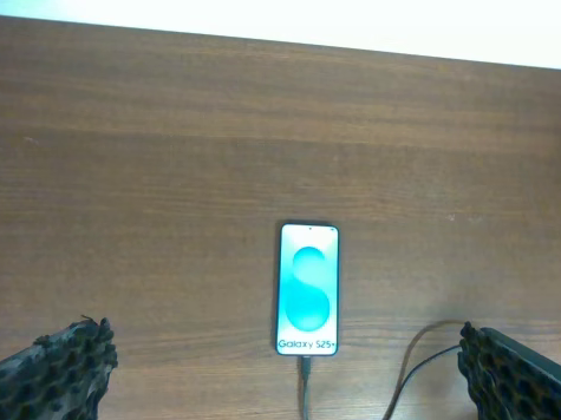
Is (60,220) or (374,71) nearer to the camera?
(60,220)

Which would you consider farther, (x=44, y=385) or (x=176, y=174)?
(x=176, y=174)

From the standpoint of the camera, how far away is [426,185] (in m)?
0.532

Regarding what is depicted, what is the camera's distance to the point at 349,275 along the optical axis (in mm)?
492

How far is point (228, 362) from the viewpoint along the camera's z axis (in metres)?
0.453

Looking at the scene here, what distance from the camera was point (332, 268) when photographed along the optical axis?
482 mm

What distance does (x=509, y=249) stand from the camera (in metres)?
0.530

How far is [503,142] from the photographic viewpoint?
0.564 m

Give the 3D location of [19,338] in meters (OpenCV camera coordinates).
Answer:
(-0.287, 0.141, 0.430)

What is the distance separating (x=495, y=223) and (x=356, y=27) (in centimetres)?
33.8

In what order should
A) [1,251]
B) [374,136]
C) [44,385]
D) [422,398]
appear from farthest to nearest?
[374,136] > [422,398] > [1,251] > [44,385]

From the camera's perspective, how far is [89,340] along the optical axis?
0.289 ft

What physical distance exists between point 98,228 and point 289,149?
25.7cm

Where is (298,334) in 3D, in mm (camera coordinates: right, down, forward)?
(22, 150, 462)

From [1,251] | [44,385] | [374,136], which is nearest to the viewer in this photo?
[44,385]

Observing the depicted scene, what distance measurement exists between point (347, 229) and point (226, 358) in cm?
21.9

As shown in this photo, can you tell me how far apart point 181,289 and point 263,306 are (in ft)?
0.331

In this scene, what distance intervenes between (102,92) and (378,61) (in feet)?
1.262

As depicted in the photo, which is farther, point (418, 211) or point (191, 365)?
point (418, 211)

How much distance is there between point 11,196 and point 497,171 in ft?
2.115

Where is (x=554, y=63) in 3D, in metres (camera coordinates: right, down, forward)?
(0.438, -0.235, 0.590)

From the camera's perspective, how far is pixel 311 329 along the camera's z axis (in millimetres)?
465

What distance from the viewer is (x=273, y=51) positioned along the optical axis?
1.773 ft
